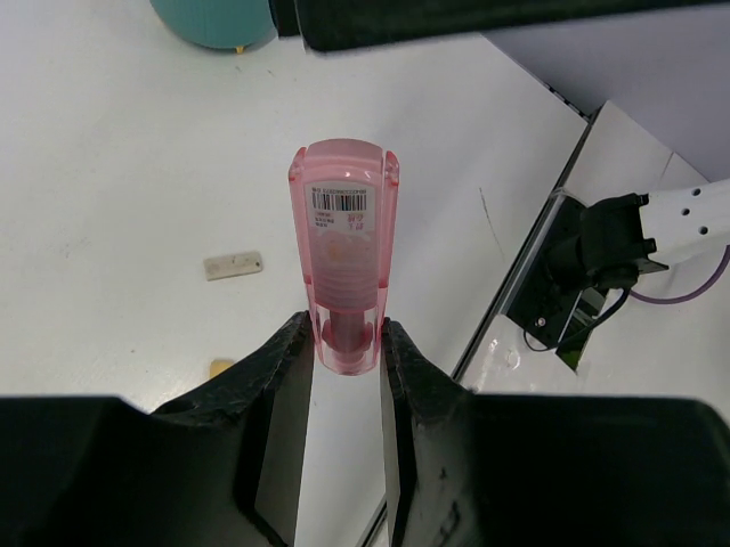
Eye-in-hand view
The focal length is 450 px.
closer to viewer pixel (295, 141) vs pixel (540, 203) - pixel (295, 141)
closer to viewer pixel (678, 223) vs pixel (280, 357) - pixel (280, 357)
viewer distance to pixel (219, 165) - 0.479m
pixel (88, 157) camera range - 0.443m
pixel (70, 209) distance from viewpoint - 0.427m
pixel (295, 141) to pixel (88, 157) dist - 0.212m
